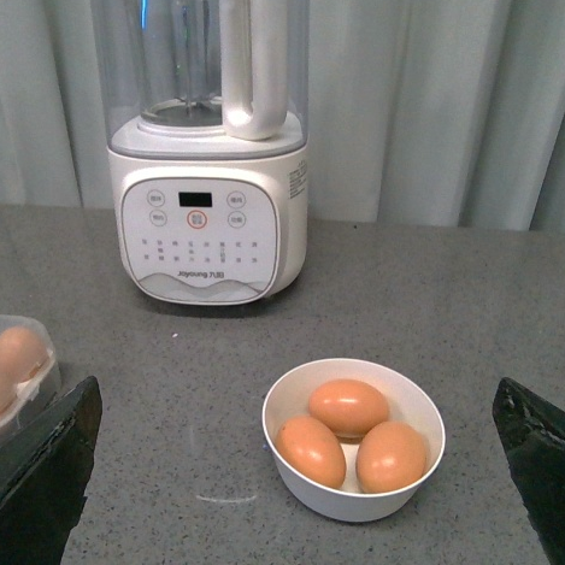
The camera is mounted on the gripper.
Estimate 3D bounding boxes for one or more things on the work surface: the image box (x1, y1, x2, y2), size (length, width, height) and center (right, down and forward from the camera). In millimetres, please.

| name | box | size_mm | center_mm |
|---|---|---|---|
| white bowl | [263, 358, 446, 523] | [114, 112, 46] | [46, 110, 335] |

